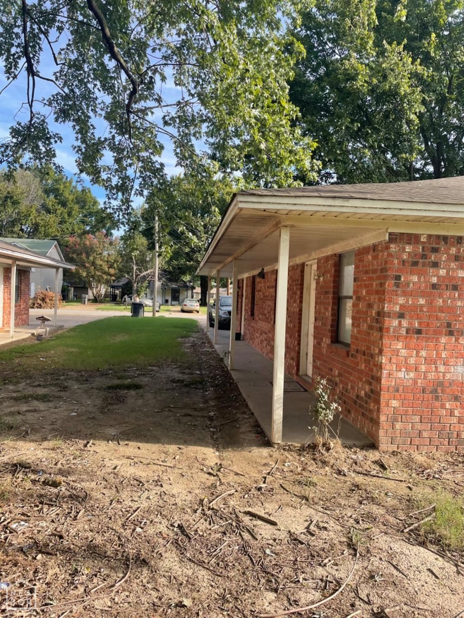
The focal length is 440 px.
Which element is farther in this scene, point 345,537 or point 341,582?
point 345,537

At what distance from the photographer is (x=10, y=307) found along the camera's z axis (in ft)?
57.6

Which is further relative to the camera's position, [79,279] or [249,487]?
[79,279]

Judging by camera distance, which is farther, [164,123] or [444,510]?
[164,123]

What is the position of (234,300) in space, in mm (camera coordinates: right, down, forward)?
(59, -205, 10391)

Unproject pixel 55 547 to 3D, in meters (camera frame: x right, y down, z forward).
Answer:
(-1.20, 1.63, 2.98)

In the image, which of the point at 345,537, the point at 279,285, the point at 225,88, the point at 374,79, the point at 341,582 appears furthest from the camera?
the point at 374,79

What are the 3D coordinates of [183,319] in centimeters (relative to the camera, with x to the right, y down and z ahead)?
(-338, 73, 3048)

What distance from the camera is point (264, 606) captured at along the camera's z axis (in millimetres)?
2469

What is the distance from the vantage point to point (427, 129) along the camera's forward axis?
17719 mm

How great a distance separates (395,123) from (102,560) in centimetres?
1664

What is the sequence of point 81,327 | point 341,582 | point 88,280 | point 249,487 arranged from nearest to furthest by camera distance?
point 341,582, point 249,487, point 81,327, point 88,280

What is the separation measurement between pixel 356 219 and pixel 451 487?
9.36 feet

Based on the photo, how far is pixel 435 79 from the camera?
1620 cm

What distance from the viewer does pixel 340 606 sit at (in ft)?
8.14

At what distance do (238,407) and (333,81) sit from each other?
43.9 feet

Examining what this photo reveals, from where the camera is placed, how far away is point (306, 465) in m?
4.59

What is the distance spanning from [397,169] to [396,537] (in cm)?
1706

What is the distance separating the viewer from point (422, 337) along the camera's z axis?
4.96 m

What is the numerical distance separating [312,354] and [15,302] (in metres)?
15.1

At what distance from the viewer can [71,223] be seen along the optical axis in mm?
56250

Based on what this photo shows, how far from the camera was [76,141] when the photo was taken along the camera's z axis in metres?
9.57

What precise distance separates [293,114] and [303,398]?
691 centimetres
